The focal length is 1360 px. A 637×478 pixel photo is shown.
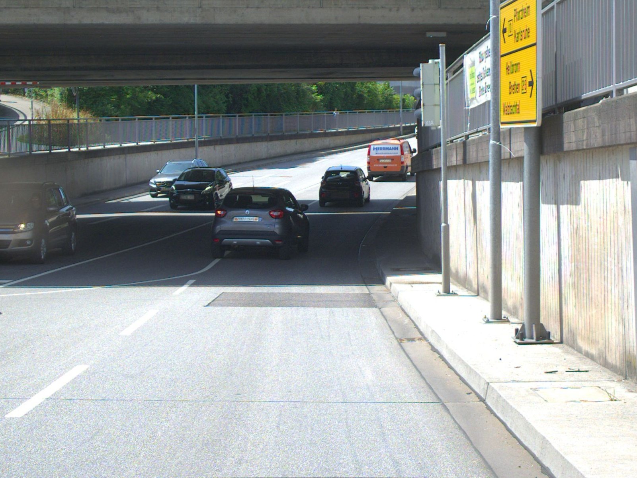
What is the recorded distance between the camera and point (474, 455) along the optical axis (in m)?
8.54

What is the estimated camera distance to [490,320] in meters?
16.0

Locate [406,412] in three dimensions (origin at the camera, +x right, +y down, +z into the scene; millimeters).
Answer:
(661, 1301, 10288)

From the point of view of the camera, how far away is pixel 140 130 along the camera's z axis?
62.1 metres

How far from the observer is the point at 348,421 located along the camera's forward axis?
9800 millimetres

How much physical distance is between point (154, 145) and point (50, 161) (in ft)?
43.8

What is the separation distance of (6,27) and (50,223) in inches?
160

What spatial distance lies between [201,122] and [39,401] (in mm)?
60234

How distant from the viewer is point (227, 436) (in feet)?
30.2

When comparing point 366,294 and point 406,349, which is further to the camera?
point 366,294

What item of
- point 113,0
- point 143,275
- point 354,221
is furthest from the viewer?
point 354,221

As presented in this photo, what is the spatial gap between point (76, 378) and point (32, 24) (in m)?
16.4

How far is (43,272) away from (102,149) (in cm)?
3119

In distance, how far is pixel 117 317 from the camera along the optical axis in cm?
1771

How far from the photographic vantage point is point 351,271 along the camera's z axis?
88.5 feet

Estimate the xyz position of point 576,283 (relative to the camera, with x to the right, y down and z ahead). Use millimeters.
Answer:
(2427, 414, 12848)

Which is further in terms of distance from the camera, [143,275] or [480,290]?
[143,275]

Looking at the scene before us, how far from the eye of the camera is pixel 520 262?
16238 millimetres

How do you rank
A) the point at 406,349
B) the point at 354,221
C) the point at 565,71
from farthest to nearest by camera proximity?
the point at 354,221 → the point at 406,349 → the point at 565,71

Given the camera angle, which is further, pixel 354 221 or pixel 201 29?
pixel 354 221

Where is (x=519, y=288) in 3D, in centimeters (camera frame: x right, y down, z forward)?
(242, 60, 1641)

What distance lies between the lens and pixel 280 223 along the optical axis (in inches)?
1149

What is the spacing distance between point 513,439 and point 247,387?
322 centimetres
